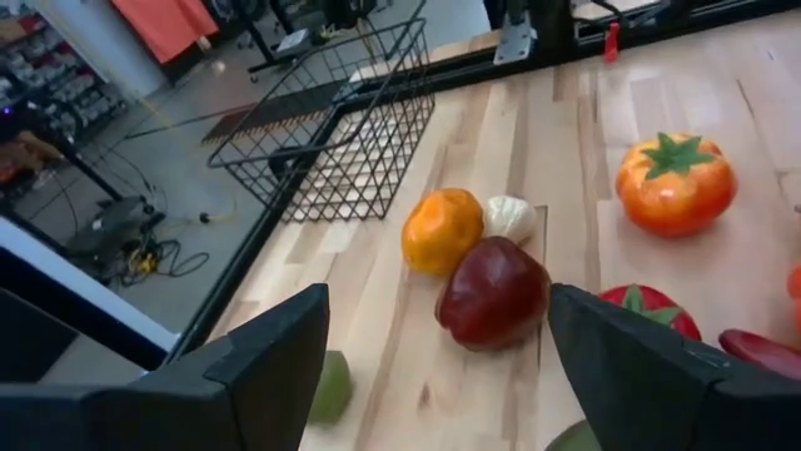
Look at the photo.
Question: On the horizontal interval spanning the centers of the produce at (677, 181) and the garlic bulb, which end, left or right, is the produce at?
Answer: right

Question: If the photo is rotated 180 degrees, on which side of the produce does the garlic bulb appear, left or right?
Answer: right

